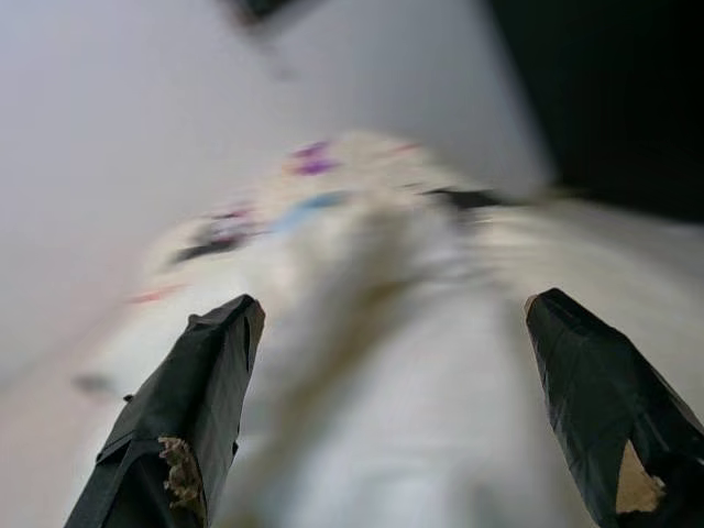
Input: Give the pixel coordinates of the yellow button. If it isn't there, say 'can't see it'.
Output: can't see it
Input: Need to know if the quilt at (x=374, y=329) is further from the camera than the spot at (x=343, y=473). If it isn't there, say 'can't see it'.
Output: yes
